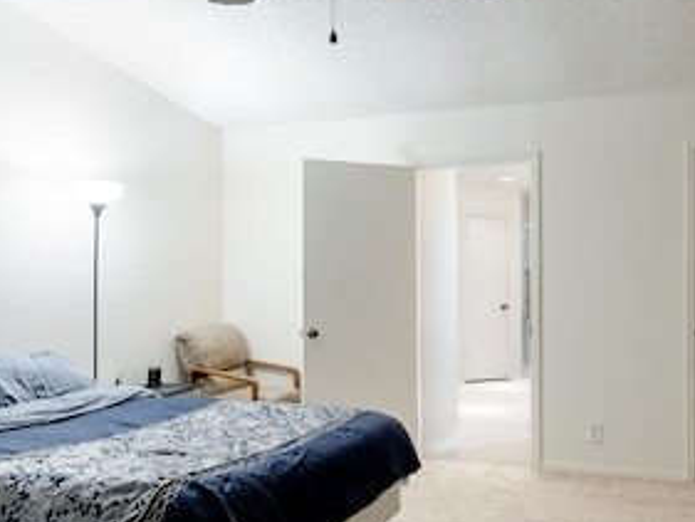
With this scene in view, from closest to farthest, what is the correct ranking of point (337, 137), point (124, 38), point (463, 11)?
1. point (463, 11)
2. point (124, 38)
3. point (337, 137)

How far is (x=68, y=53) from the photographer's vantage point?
13.5ft

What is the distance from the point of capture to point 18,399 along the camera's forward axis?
3.26 m

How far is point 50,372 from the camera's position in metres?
3.50

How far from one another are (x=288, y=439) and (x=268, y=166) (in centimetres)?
298

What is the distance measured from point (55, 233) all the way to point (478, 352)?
17.0 feet

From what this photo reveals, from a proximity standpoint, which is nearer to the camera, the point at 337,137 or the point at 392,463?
the point at 392,463

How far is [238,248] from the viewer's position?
5203 mm

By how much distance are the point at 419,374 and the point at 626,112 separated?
7.10 feet

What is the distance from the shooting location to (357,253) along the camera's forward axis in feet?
14.7

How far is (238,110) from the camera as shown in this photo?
4891 mm

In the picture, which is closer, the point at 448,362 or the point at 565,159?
the point at 565,159

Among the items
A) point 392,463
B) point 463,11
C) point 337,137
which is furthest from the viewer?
point 337,137

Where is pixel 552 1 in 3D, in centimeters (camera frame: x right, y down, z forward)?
(99, -123, 325)

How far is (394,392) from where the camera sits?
4487 millimetres

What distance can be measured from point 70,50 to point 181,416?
7.69 feet

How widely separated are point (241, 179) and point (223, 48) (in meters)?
1.32

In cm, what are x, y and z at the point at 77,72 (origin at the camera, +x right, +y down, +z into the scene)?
(-149, -106, 418)

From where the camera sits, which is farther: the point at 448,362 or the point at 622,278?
the point at 448,362

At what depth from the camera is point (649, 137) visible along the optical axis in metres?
4.01

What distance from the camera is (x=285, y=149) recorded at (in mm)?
5069

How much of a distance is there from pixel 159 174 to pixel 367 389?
1954mm

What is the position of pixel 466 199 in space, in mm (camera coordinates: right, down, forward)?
(1427, -713, 7985)
